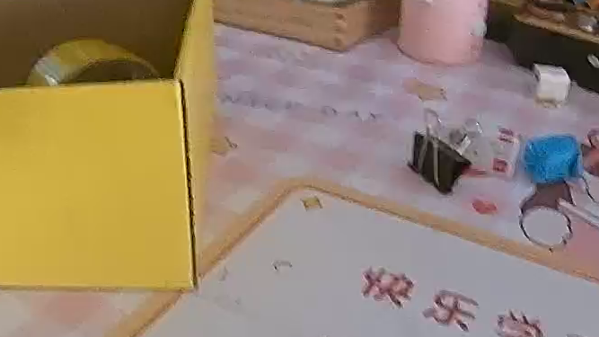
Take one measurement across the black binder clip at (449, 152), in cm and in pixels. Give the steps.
Real size ~ 4.1 cm
Edges: (413, 140), (471, 160)
Size in the image = sqrt((471 - 413)**2 + (160 - 140)**2) = 61 px
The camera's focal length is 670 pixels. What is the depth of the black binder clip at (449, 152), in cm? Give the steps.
Depth = focal length * real size / size in the image = 670 * 4.1 / 61 = 45.0 cm
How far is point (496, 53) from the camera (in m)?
0.643
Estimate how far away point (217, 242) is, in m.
0.390
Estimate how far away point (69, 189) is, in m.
0.315
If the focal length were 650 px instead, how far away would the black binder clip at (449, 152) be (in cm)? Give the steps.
Depth = focal length * real size / size in the image = 650 * 4.1 / 61 = 43.7 cm
